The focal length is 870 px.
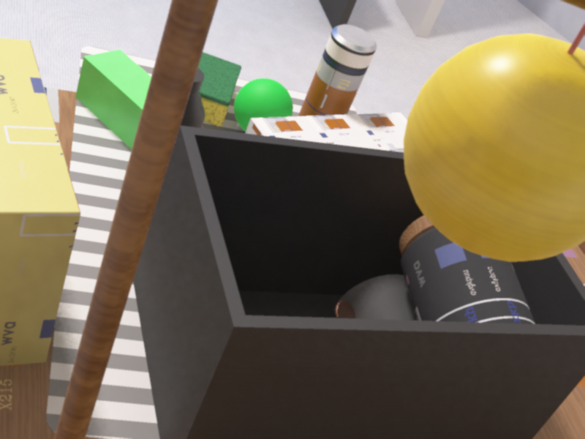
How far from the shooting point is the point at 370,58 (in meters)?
0.97

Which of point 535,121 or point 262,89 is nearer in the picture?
point 535,121

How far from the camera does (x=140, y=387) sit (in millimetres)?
680

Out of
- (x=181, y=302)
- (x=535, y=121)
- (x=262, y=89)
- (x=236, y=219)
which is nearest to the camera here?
(x=535, y=121)

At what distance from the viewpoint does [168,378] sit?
0.64m

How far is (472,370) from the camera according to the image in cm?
62.4

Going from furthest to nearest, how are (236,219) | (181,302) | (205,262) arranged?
1. (236,219)
2. (181,302)
3. (205,262)

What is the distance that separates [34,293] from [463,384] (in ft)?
1.03

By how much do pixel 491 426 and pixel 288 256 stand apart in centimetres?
22.5

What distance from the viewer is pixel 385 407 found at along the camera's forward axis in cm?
62.7

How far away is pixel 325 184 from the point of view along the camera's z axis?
72.8 centimetres

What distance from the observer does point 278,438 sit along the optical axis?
62.0 centimetres

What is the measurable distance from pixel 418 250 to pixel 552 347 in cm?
12.7

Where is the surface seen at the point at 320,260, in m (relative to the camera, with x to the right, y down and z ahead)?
(0.026, 0.038, 0.793)

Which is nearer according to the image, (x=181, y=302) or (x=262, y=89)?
(x=181, y=302)

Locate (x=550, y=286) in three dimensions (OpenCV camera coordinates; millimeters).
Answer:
(207, 54, 698)

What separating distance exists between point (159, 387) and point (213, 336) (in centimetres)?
12.9

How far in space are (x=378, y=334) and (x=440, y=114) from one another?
1.119ft

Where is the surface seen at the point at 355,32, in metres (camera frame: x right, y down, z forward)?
(0.070, -0.208, 0.971)

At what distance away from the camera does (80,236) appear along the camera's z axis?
78.2cm

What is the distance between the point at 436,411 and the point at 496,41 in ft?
1.48

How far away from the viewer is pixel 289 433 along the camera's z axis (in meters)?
0.62
